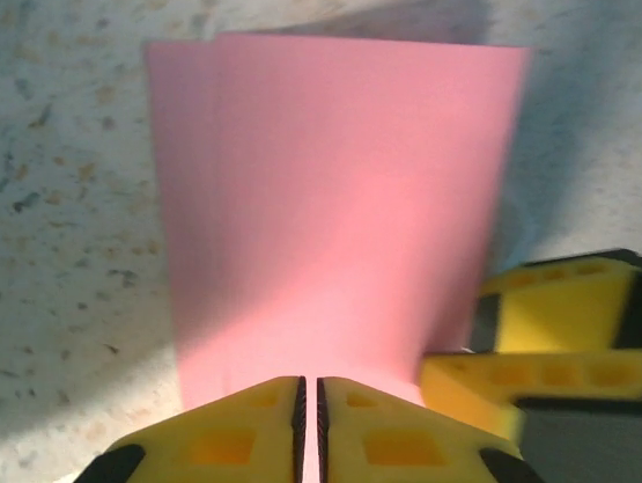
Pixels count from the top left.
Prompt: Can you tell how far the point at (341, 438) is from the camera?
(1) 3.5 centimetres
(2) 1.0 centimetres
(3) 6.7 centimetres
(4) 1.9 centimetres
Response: (3) 6.7 centimetres

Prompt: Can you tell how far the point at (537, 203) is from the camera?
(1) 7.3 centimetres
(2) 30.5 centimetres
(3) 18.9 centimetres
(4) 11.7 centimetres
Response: (3) 18.9 centimetres

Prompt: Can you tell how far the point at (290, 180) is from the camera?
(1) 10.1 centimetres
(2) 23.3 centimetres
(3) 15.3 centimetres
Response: (1) 10.1 centimetres

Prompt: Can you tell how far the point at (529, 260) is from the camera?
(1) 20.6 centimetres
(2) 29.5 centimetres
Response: (1) 20.6 centimetres

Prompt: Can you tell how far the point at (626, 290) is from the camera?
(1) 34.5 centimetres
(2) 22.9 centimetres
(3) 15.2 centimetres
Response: (3) 15.2 centimetres

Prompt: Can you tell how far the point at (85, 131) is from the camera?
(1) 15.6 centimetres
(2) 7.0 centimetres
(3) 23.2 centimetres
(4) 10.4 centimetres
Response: (2) 7.0 centimetres

